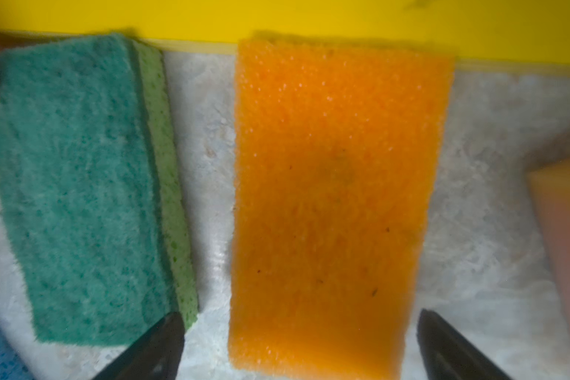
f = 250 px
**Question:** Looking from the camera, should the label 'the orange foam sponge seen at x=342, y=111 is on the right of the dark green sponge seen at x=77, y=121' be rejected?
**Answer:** No

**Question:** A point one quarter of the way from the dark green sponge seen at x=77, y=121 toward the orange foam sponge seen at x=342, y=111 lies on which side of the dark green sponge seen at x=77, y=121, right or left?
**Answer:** Right

